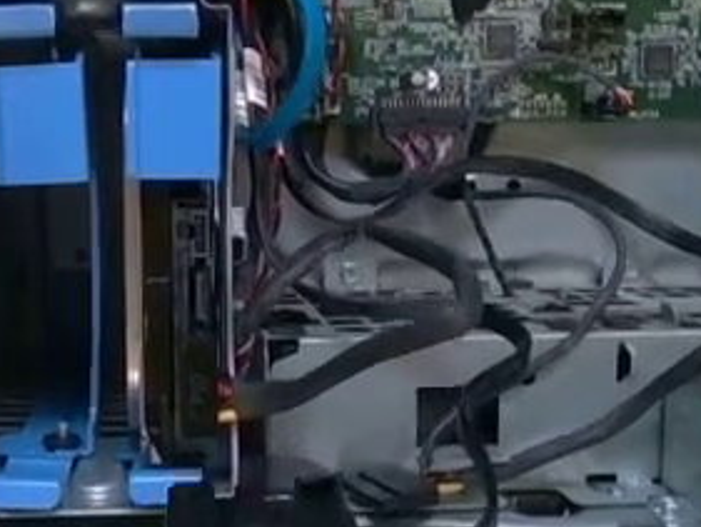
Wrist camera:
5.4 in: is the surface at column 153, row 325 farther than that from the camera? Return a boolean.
true
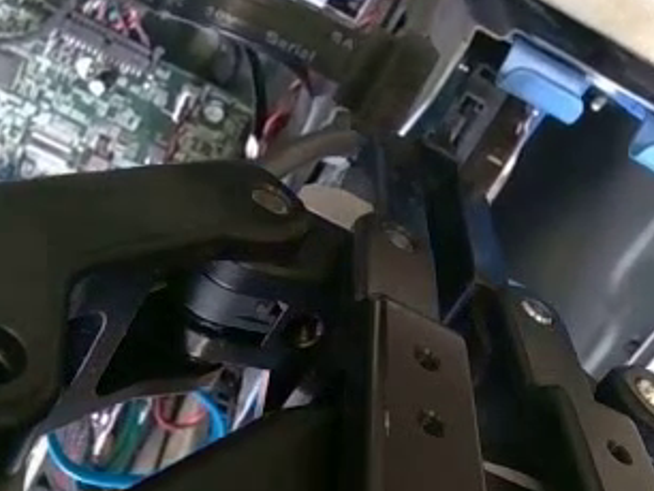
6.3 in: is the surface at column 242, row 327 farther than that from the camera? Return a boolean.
false
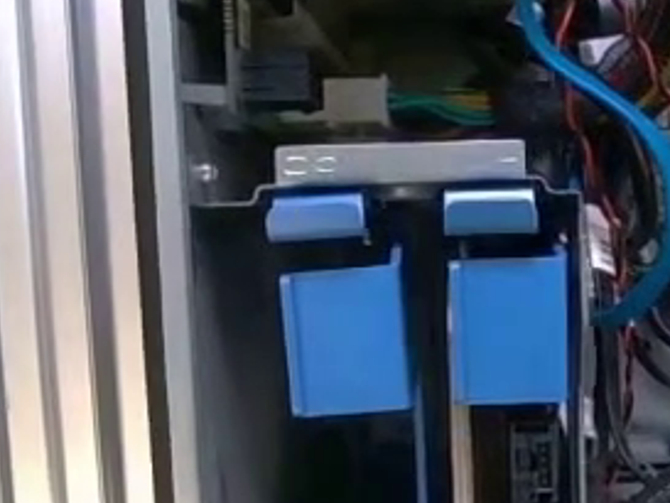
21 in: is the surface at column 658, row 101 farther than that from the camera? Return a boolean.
false
